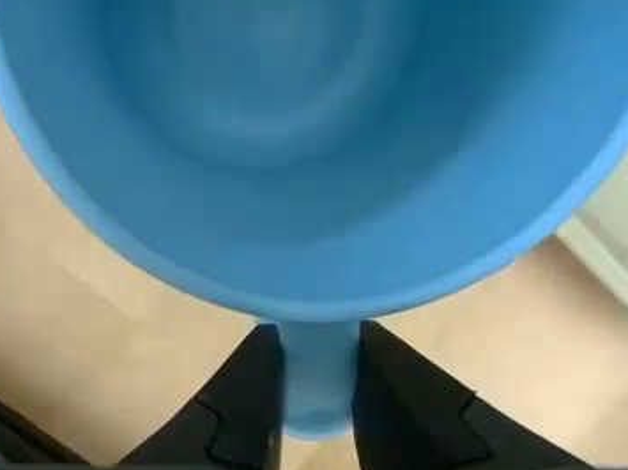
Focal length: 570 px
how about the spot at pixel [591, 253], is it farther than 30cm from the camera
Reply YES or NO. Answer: NO
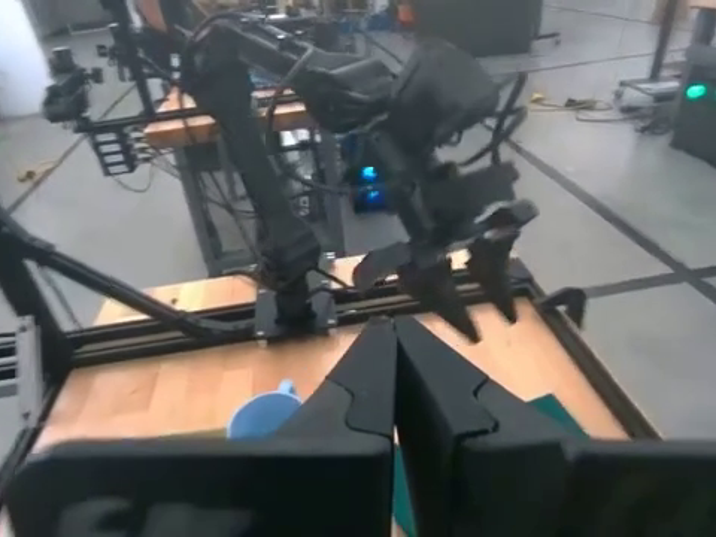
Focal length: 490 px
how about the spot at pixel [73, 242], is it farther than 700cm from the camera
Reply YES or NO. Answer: NO
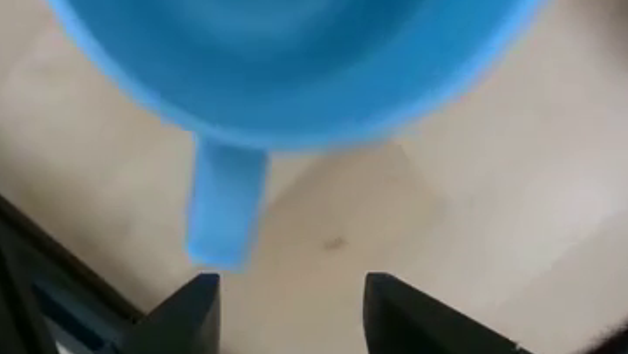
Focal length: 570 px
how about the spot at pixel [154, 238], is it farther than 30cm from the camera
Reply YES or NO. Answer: NO
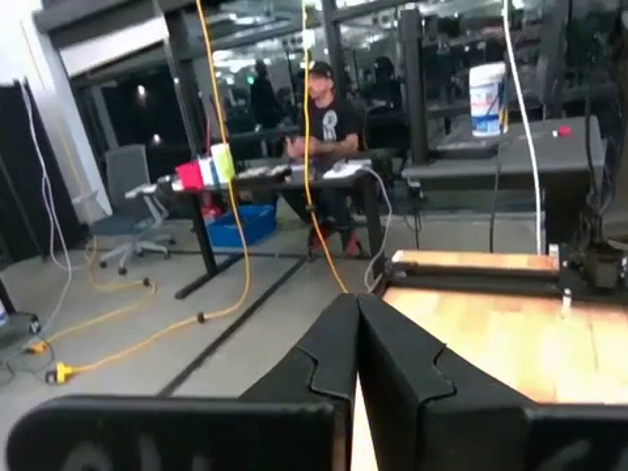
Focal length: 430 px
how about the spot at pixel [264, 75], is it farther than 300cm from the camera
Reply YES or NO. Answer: YES
